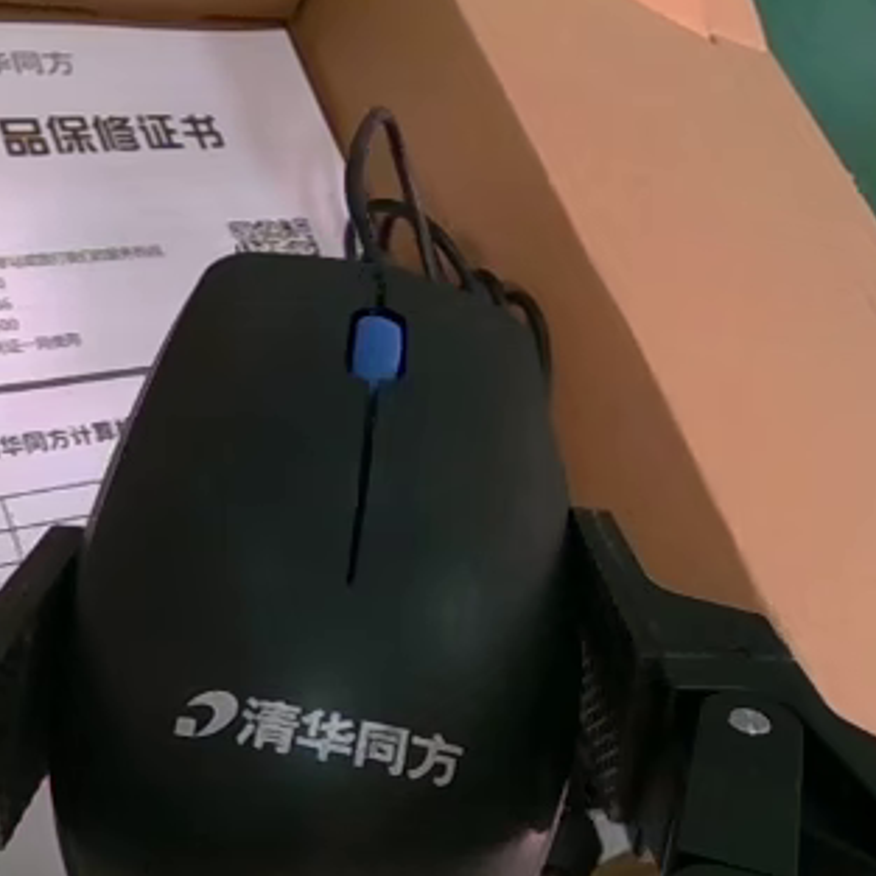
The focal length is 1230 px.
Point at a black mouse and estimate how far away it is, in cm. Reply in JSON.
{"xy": [320, 709], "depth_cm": 12.3}
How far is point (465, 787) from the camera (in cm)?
12.5
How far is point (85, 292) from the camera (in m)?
0.263
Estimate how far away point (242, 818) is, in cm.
12.1
